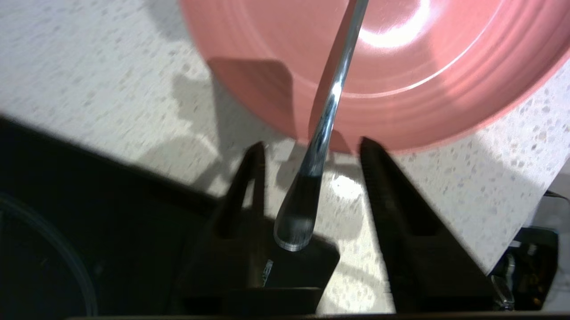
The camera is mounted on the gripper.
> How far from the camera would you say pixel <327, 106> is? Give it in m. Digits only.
0.153
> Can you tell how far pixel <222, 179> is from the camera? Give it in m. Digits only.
0.203
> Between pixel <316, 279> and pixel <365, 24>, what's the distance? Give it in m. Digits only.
0.164
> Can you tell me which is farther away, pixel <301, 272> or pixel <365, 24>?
pixel <301, 272>
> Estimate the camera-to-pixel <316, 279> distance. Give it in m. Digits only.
0.200
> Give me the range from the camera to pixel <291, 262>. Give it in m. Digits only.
0.198
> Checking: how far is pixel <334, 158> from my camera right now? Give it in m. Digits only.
0.184
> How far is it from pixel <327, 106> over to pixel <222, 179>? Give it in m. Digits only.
0.092
